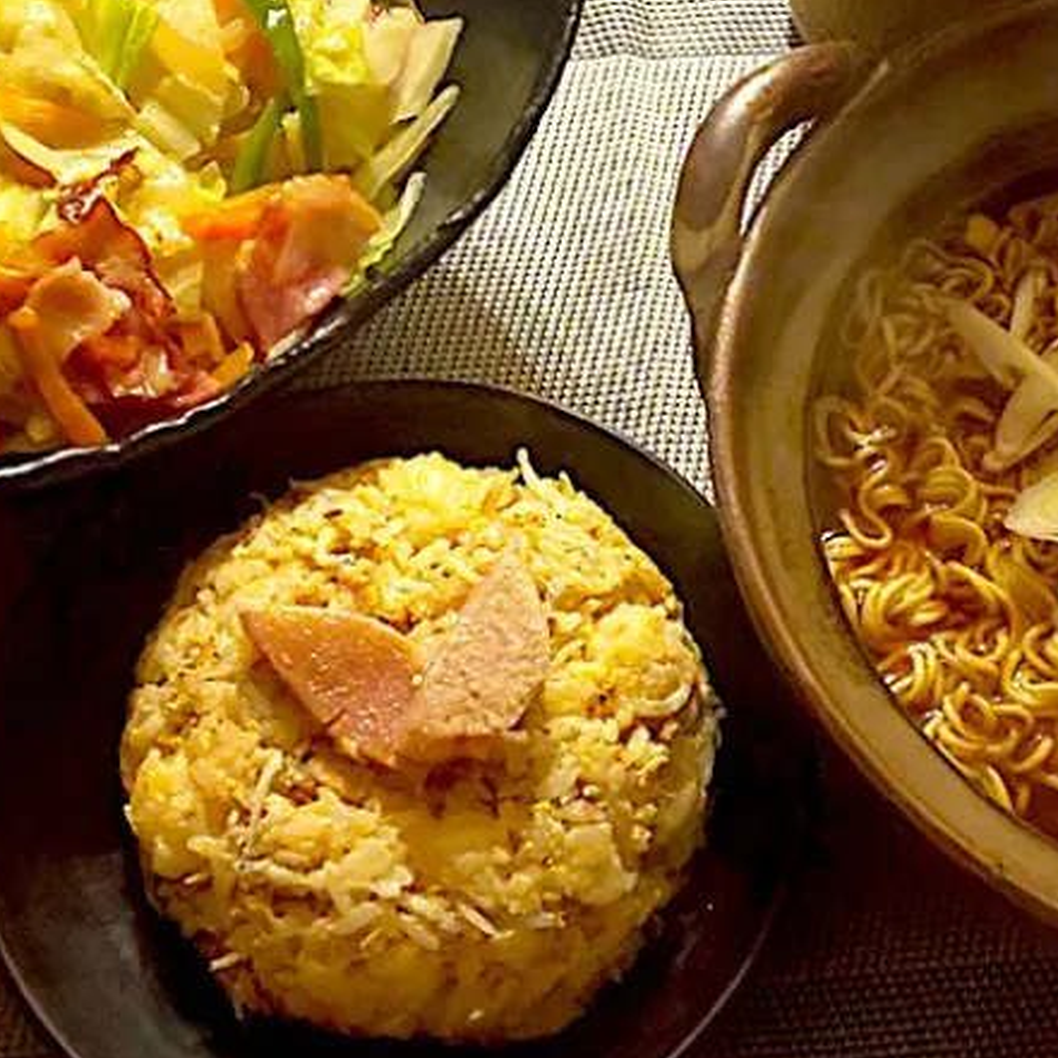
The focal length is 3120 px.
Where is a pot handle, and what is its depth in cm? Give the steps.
Position in the image: (737, 166)
Edges: (696, 377), (804, 46)
Span in the image = √((804 - 696)² + (377 - 46)²) = 348 px
Real span ≈ 6.7 cm
Depth = focal length · real span / span in the image = 3120 · 6.7 / 348 = 60.1 cm
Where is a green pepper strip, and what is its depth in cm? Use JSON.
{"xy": [277, 37], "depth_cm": 65.7}
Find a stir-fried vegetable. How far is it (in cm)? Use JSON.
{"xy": [53, 185], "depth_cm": 64.3}
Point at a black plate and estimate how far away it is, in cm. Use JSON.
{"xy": [166, 982], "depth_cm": 58.7}
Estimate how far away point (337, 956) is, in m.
0.571
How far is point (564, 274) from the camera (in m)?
0.692
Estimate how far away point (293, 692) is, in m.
0.587
